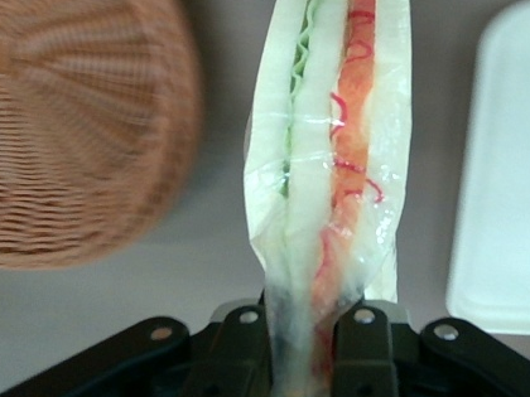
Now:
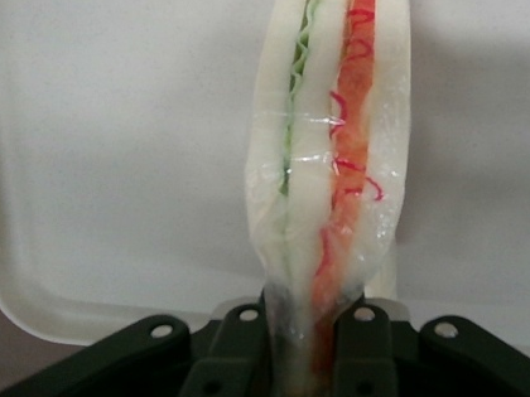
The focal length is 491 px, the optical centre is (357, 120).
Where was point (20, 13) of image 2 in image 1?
[505, 140]
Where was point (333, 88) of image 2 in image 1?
moved
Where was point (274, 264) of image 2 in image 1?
moved
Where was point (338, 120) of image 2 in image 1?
moved
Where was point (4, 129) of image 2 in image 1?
[474, 206]
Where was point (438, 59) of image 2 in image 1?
out of view
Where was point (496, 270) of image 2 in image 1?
out of view
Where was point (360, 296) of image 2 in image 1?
on the gripper
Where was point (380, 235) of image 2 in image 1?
moved
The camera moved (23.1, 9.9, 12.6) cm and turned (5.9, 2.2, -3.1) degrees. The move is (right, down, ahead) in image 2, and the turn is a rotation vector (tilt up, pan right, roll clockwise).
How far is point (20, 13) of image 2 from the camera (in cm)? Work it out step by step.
Match in image 1: (505, 140)
Lens distortion: small
Corrected for the turn = (505, 140) rotated by (-5.9, -2.2, 3.1) degrees = (483, 198)
Shift in x = 483 - 20 = 463 px
Pixels from centre = 483 - 357 = 126 px
Depth = (focal length * move right - pixels from centre * move ahead) / shift = (491 * 23.1 - 126 * 12.6) / 463 = (11342.1 - 1587.6) / 463 = 9754.5 / 463 = 21.1 cm
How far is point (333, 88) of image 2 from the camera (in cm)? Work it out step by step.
Match in image 1: it moved, so can't triangulate
Depth ~ 15.1 cm
